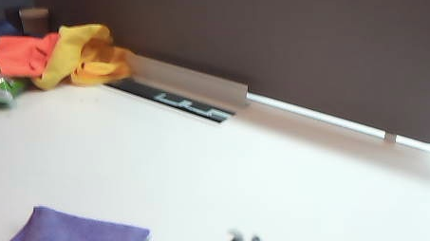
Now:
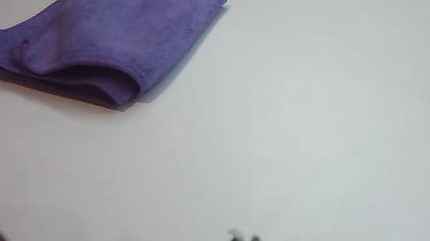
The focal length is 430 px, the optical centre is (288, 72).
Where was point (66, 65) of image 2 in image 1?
out of view
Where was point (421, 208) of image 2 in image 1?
out of view
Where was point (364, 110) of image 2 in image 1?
out of view
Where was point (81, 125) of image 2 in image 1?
out of view
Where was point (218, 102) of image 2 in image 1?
out of view
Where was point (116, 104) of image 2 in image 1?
out of view
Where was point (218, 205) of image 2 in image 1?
out of view
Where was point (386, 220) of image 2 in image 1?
out of view
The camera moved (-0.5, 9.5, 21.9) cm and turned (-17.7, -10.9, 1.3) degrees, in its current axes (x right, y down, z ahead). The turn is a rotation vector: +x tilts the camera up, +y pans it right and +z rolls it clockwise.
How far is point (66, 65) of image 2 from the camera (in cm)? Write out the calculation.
Match in image 1: out of view, so can't triangulate
Depth ≈ 29.9 cm
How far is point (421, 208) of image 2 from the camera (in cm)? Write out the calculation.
Match in image 1: out of view, so can't triangulate
Depth ≈ 23.0 cm
